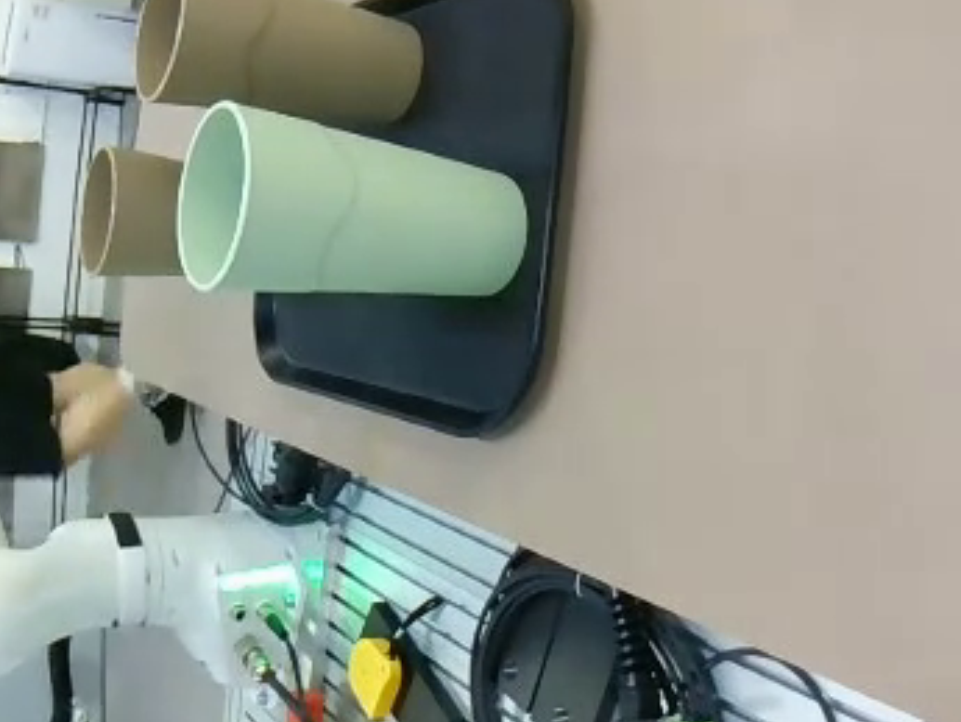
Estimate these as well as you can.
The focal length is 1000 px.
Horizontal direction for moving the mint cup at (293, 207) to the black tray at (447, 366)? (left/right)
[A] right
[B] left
[A]
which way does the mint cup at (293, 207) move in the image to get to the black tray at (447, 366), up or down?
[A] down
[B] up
[A]
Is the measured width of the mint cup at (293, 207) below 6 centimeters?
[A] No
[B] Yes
[A]
